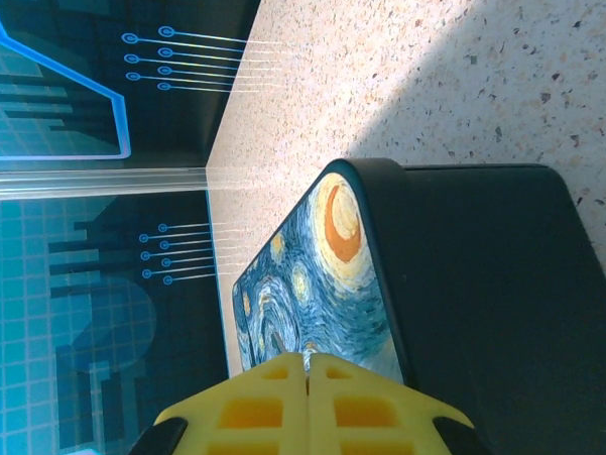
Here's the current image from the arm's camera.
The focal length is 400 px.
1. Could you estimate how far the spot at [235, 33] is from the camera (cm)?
That's 46.3 cm.
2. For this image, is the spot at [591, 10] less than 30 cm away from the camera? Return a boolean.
true
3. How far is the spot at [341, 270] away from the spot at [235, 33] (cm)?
I get 43.7 cm.
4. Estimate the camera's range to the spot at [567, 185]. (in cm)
It's 12.1 cm away.
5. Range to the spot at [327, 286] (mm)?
Approximately 118 mm.
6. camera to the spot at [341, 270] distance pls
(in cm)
10.8 cm or so.
